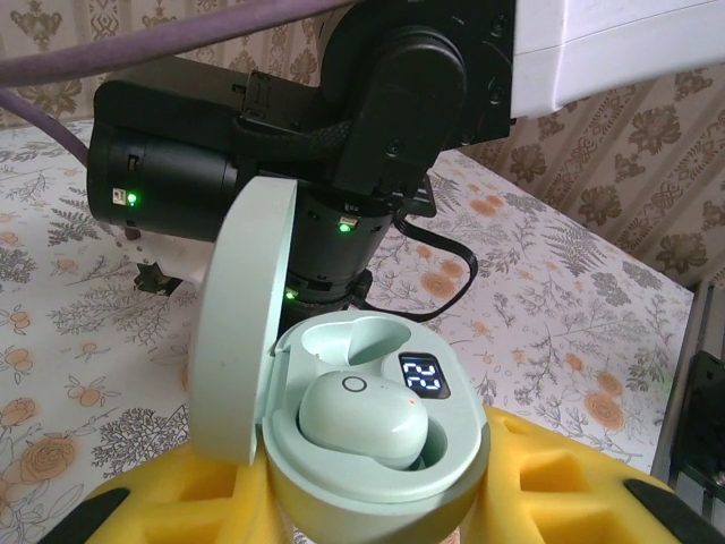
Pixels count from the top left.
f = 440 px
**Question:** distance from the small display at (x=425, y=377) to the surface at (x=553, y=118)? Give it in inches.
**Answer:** 30.0 inches.

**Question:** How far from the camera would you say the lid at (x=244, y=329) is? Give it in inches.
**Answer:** 2.3 inches.

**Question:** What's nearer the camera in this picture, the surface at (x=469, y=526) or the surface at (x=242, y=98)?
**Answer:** The surface at (x=469, y=526).

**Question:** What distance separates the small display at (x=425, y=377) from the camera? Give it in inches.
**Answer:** 3.4 inches.

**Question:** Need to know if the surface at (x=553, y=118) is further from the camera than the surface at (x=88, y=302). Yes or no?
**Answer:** Yes.

